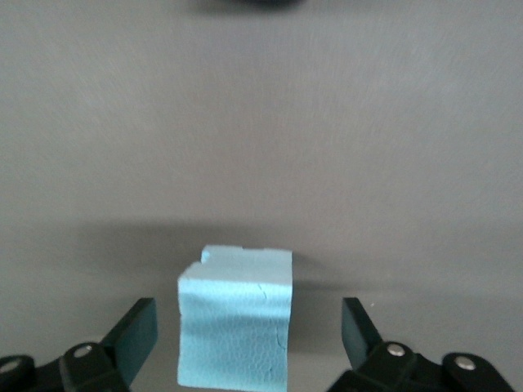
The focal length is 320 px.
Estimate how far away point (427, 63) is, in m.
0.200
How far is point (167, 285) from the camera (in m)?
0.226
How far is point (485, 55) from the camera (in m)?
0.198
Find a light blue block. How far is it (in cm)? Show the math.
Position in the image: (234, 294)
Endpoints: (181, 315), (288, 321)
Span in pixels = sqrt((288 - 181)^2 + (321 - 315)^2) = 107 px
Physical span: about 5.2 cm
Depth = focal length * physical span / span in pixels = 320 * 5.2 / 107 = 15.6 cm
